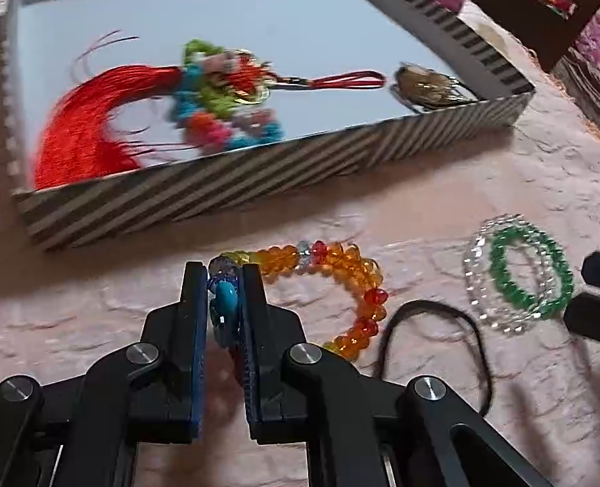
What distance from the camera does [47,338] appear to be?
0.377ft

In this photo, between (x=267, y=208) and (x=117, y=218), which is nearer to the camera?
(x=117, y=218)

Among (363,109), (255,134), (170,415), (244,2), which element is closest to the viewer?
(170,415)

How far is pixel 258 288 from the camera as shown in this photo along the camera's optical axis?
0.351 feet

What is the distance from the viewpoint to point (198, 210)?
0.152 metres

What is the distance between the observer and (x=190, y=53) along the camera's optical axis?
18.3cm

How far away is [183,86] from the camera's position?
0.178 m

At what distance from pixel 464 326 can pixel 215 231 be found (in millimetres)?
116

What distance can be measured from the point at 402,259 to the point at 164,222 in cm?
10.3

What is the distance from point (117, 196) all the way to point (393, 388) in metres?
0.099

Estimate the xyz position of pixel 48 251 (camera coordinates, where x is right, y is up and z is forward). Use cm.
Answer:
(-9.2, -0.6, 13.0)

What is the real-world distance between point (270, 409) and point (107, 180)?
0.083m

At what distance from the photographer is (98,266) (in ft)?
0.440

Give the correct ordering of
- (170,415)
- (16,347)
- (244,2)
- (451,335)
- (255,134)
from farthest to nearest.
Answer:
1. (244,2)
2. (255,134)
3. (451,335)
4. (16,347)
5. (170,415)

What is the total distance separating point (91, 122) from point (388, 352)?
0.160 meters

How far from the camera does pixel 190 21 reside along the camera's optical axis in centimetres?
23.3

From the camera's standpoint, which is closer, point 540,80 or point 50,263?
point 50,263

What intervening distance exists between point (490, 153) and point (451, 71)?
93 mm

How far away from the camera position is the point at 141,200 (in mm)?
129

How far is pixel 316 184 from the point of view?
7.28 inches

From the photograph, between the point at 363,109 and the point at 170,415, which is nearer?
the point at 170,415

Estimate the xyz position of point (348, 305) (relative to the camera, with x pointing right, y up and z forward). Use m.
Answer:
(0.019, -0.024, 0.158)

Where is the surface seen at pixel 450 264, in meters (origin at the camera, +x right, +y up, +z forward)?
(0.072, -0.012, 0.185)
